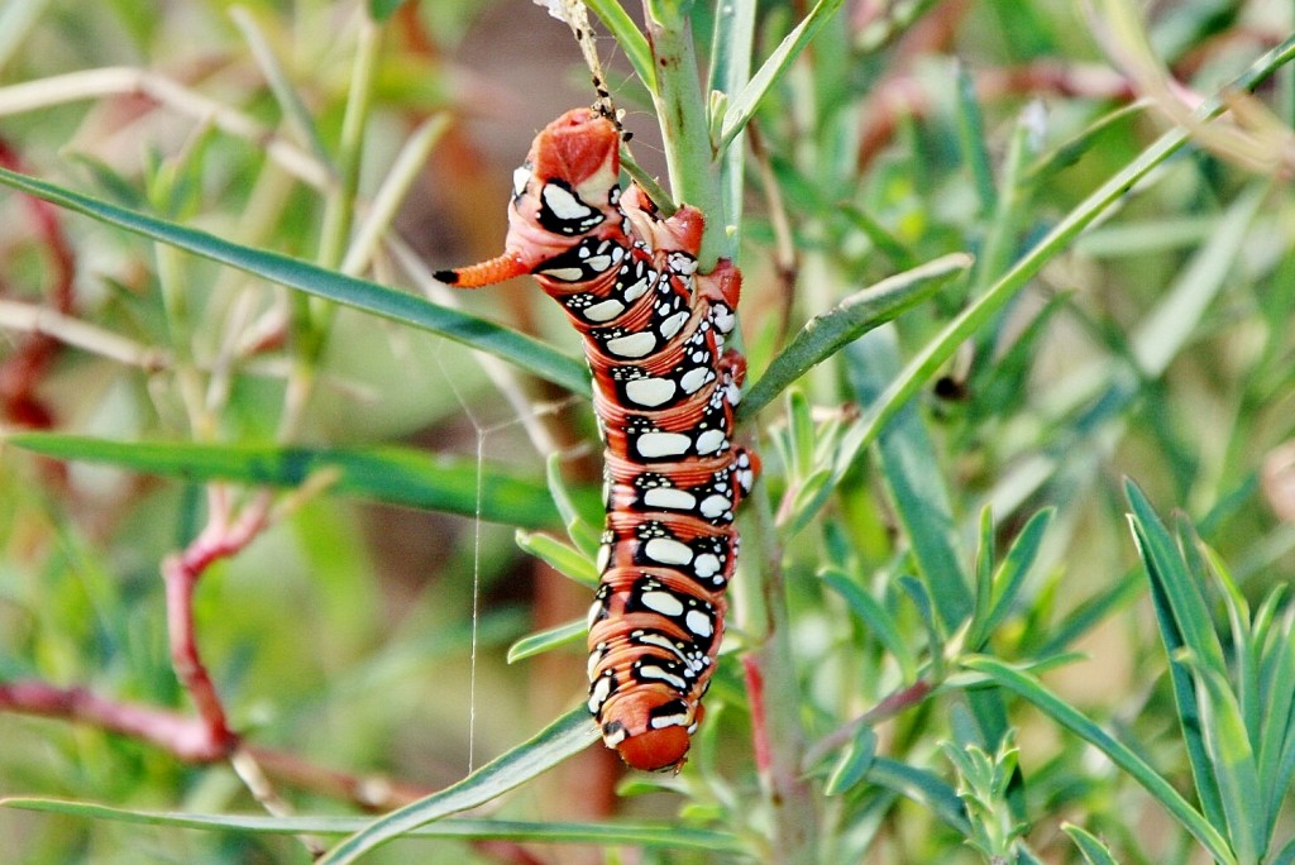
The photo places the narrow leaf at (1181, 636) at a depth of 24.2 centimeters.
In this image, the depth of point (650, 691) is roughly 24.3 centimeters.
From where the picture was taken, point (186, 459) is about 28.7 centimeters away.
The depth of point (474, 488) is 29.9 centimeters.
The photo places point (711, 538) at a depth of 24.7 centimeters.
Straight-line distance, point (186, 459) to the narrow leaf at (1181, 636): 14.0 centimeters.
